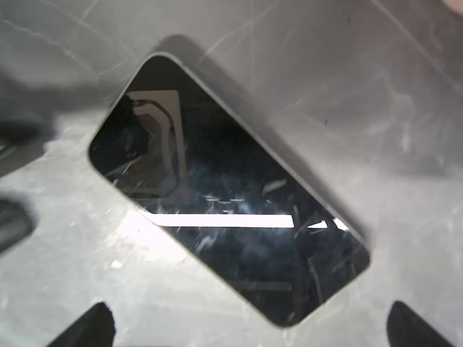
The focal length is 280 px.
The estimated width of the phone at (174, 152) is 71 mm.
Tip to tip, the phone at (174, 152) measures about 153 mm.
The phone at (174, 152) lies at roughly 146 mm from the camera.
